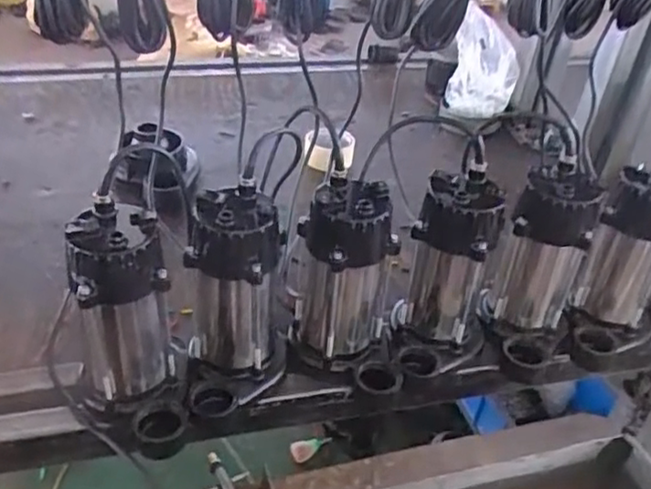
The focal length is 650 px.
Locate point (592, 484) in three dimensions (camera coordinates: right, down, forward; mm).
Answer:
(314, 283, 780)

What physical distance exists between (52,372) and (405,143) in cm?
83.4

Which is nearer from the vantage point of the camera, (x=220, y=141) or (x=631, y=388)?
(x=631, y=388)

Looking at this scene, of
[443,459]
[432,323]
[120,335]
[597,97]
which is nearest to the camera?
[120,335]

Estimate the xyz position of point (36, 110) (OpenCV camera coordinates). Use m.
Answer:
(-0.546, -0.252, 1.211)

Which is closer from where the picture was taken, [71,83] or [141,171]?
[141,171]

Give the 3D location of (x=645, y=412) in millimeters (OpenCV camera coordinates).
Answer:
(515, 270, 1069)

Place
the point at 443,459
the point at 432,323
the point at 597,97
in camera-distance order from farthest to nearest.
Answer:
the point at 597,97 > the point at 432,323 > the point at 443,459

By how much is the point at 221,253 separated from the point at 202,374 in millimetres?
170

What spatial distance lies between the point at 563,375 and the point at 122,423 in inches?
22.09

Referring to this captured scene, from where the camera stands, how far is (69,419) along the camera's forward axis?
71.1 cm

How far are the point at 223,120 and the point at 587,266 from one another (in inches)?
30.95

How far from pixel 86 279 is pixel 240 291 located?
0.518ft

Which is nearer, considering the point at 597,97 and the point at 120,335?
the point at 120,335

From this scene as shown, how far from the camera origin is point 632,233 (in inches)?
31.05

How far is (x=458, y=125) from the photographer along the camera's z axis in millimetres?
1361

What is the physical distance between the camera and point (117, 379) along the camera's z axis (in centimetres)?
68.6

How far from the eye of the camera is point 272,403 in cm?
77.5

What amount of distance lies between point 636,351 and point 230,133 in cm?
81.6

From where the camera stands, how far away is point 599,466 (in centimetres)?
77.6

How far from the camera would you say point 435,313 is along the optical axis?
0.83 meters

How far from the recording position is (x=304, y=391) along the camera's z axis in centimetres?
77.8

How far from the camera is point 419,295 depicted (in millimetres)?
819
